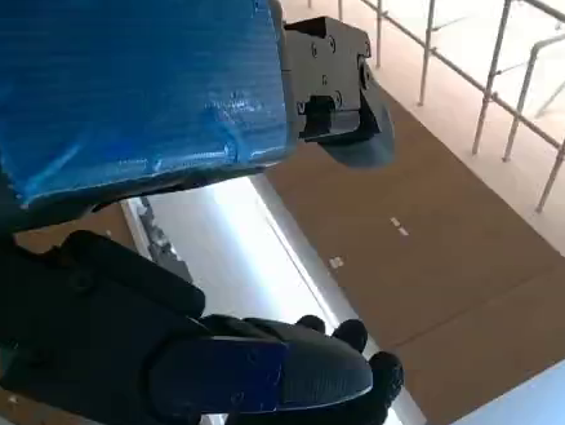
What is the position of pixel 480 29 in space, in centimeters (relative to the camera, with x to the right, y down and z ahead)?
(118.9, -109.6, 307.1)

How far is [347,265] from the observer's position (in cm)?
227.3

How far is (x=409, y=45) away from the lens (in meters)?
3.47

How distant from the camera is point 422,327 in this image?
201.7 cm

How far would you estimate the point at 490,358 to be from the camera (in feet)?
6.17

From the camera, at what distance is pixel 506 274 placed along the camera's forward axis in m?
2.11

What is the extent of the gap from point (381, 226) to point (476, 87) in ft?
4.08

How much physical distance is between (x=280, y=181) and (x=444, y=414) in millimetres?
1393

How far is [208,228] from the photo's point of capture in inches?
107.17

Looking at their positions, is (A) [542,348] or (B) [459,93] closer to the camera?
(A) [542,348]

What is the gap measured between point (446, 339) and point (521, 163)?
50.81 inches

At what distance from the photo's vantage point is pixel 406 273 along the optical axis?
219.4 cm

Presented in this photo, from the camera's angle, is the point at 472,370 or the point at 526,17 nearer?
the point at 472,370

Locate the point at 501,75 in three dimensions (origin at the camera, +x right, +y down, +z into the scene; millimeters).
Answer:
(1271, -792, 2953)

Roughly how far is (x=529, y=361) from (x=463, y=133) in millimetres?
1571

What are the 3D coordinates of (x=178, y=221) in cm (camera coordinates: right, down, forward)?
(-56.6, 5.3, 279.1)

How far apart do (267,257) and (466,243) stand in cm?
94.6

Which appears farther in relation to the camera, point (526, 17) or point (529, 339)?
point (526, 17)

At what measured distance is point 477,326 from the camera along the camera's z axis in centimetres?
197.7

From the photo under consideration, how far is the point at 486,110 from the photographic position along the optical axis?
9.751ft

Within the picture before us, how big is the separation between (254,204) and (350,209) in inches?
22.47
